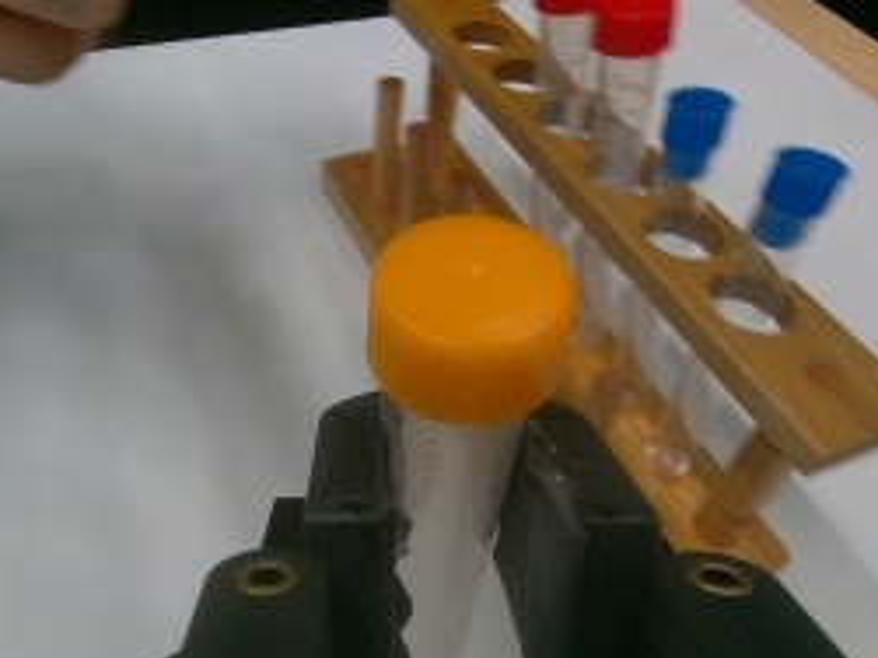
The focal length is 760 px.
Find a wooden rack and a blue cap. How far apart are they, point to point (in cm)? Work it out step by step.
Wooden rack: pixel (830, 404), depth ≈ 17.7 cm
Blue cap: pixel (701, 106), depth ≈ 18.7 cm
Difference in the image plane ≈ 7.8 cm
Depth difference = 18.7 - 17.7 = 1.0 cm
Straight-line distance = √(difference in the image plane² + depth difference²) = √(7.8² + 1.0²) = 7.9 cm
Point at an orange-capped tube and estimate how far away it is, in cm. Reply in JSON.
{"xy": [470, 285], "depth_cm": 6.2}
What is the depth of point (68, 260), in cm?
32.4
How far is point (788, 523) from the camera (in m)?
0.26
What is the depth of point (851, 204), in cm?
37.0
